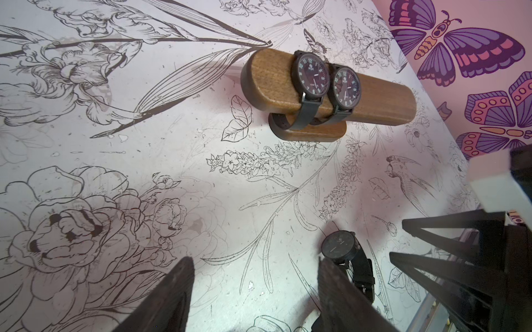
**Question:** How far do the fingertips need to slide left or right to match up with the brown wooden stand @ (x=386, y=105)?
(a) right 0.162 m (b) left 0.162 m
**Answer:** (a)

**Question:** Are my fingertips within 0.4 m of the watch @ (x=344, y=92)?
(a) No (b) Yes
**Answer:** (b)

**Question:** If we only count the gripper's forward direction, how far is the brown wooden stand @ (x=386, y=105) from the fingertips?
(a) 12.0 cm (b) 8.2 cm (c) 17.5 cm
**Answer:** (c)

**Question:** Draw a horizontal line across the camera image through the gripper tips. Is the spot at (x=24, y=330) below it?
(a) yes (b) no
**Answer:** (a)

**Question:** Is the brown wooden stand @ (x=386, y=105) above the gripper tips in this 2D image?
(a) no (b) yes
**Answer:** (b)

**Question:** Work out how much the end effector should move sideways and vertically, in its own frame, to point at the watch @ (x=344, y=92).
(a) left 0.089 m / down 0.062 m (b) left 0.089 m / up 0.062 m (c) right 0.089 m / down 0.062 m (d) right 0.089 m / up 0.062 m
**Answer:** (d)

